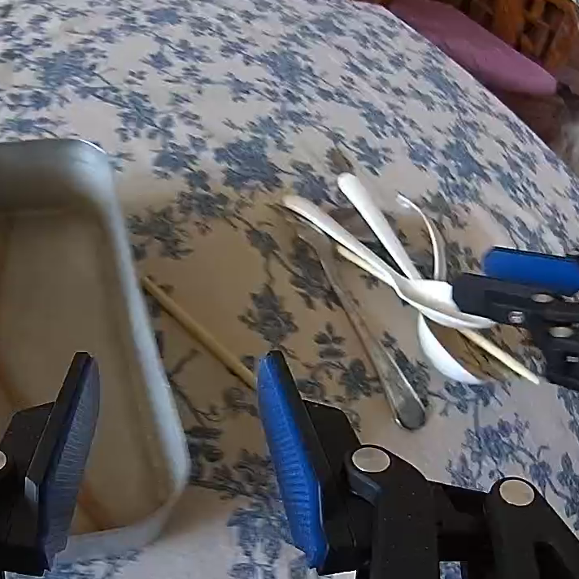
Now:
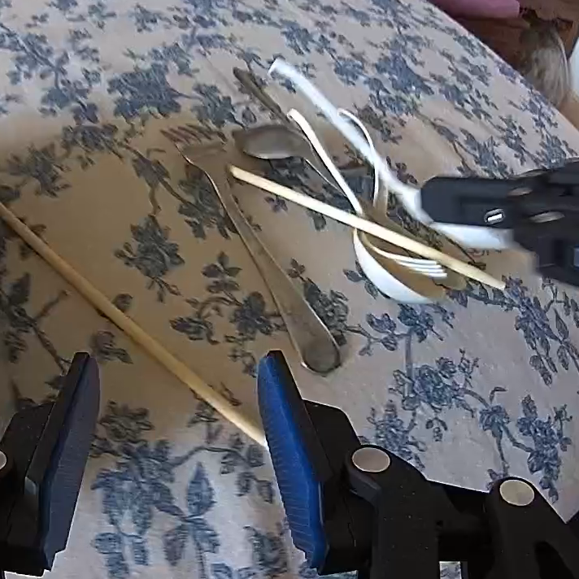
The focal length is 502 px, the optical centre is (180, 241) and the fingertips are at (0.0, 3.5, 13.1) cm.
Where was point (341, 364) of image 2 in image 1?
[426, 423]
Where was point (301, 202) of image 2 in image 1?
[388, 281]
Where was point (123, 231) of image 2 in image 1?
[244, 297]
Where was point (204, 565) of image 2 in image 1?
out of view
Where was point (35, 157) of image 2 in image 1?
[154, 218]
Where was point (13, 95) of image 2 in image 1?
[124, 153]
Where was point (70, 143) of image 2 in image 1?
[186, 208]
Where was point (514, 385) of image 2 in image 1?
[555, 444]
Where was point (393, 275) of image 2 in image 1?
[452, 356]
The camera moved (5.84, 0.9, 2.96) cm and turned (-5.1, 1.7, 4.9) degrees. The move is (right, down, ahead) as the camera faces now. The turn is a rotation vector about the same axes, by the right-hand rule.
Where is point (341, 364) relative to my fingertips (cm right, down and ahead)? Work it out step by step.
Match in image 1: (426, 423)
Lens distortion: too large to triangulate
Depth ≈ 21.3 cm
Right of the camera ≈ 7.3 cm
Down from the camera ≈ 5.6 cm
Offset = (right, down, depth) - fingertips = (7.3, 5.6, 21.3) - (0.0, 3.5, 13.1) = (7.3, 2.1, 8.2) cm
Would closing now pinch that exact spot? no
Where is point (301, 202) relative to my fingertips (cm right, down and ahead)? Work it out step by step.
Match in image 1: (388, 281)
Lens distortion: too large to triangulate
Depth ≈ 26.7 cm
Right of the camera ≈ 6.6 cm
Down from the camera ≈ -2.1 cm
Offset = (right, down, depth) - fingertips = (6.6, -2.1, 26.7) - (0.0, 3.5, 13.1) = (6.6, -5.6, 13.6) cm
Would closing now pinch that exact spot? no
